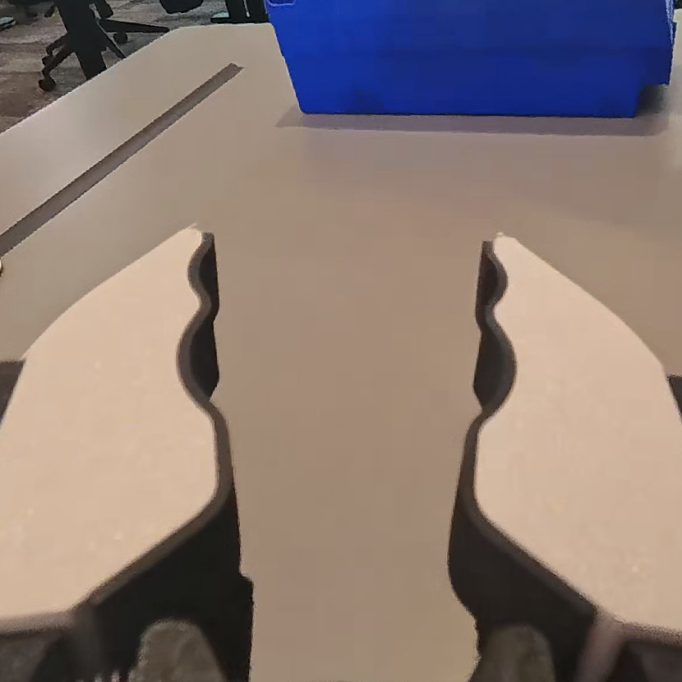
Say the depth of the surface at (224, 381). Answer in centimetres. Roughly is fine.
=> 32 cm
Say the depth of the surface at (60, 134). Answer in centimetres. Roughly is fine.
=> 60 cm
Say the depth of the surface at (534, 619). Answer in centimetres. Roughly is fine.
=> 7 cm
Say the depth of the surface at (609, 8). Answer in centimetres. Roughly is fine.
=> 40 cm
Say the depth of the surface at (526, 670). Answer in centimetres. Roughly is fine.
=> 6 cm
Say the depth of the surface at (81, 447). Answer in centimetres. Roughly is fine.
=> 8 cm
